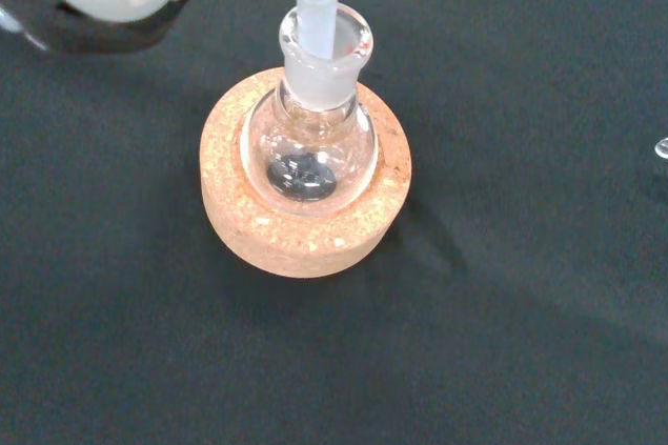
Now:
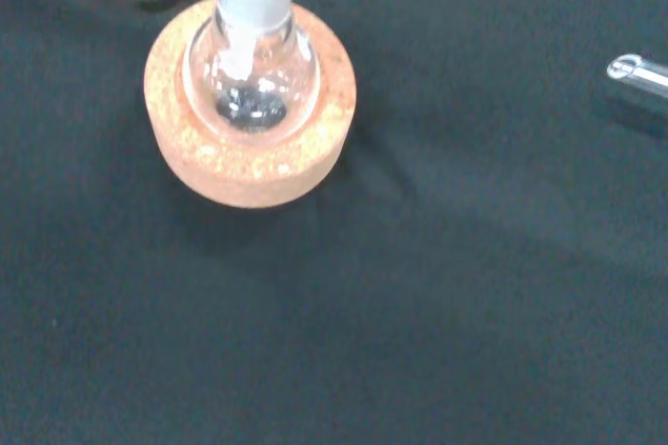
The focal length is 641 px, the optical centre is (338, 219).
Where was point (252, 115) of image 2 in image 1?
[307, 185]
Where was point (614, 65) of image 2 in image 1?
[662, 145]
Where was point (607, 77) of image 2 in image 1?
[654, 155]
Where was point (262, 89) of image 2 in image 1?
[321, 162]
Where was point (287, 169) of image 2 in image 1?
[343, 243]
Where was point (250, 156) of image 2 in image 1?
[306, 228]
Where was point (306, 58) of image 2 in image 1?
[365, 133]
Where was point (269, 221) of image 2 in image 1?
[317, 293]
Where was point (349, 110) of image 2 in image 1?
[405, 184]
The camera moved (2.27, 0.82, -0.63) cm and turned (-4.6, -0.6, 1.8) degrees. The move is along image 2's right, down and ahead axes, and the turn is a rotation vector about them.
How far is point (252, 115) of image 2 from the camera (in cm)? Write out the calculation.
Match in image 1: (307, 185)
Lens distortion: small
With the camera's turn undone = (307, 185) rotated by (4.6, 0.6, -1.8) degrees = (312, 134)
Disparity in x = 312 − 252 = 60 px
Pixels from centre = 312 − 338 = -26 px
Depth = (focal length × move right − pixels from centre × move ahead) / disparity = (641 × 2.27 − (-26) × (-0.63)) / 60 = (1455.07 − 16.38) / 60 = 1438.69 / 60 = 24.0 cm
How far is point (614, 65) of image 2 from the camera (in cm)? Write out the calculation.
Match in image 1: (662, 145)
Lens distortion: small
With the camera's turn undone = (662, 145) rotated by (4.6, 0.6, -1.8) degrees = (672, 81)
Disparity in x = 672 − 614 = 58 px
Pixels from centre = 672 − 338 = 334 px
Depth = (focal length × move right − pixels from centre × move ahead) / disparity = (641 × 2.27 − 334 × (-0.63)) / 58 = (1455.07 − (-210.42)) / 58 = 1665.49 / 58 = 28.7 cm
